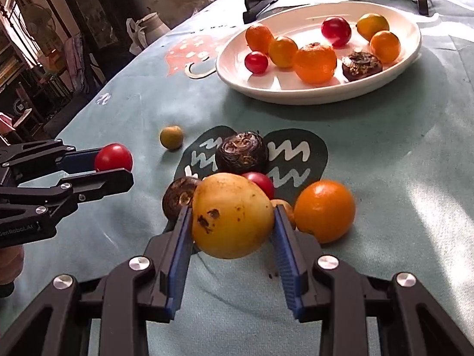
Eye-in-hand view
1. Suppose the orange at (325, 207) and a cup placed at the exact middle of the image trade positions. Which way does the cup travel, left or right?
right
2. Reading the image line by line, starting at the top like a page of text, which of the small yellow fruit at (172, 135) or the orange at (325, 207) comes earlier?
the small yellow fruit
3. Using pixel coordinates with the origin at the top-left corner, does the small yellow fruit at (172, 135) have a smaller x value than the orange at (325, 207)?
yes
